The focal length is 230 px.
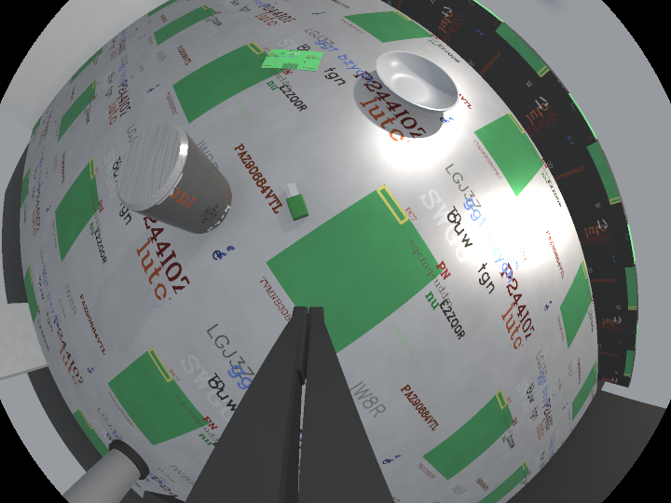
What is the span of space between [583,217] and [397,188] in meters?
0.49

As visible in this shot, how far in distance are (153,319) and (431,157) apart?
0.40 meters

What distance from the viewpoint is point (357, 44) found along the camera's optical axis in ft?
0.89

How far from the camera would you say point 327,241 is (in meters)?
0.23

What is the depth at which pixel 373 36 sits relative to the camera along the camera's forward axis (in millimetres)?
278

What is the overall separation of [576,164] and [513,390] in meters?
0.45

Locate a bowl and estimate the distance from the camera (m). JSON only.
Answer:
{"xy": [417, 82], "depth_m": 0.267}

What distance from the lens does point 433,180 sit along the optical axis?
25.4 cm

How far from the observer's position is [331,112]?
0.25m

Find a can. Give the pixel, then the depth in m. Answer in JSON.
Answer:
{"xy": [172, 181], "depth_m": 0.121}

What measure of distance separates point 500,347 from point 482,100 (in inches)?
16.16

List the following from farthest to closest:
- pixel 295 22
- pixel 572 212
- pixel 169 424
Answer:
pixel 572 212
pixel 295 22
pixel 169 424

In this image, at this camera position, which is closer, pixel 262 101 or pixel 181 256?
pixel 181 256

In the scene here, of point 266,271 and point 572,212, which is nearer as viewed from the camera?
point 266,271

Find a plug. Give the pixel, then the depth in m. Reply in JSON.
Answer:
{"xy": [295, 202], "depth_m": 0.223}

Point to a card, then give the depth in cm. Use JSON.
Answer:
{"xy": [293, 60], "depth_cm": 25.5}

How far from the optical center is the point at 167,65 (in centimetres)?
23.8

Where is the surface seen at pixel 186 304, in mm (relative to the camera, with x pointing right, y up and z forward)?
(-166, -59, 213)

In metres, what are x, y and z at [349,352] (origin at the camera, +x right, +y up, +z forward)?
(0.014, -0.107, 0.226)

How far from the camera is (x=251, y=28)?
0.852 ft

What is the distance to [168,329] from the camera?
20.7cm
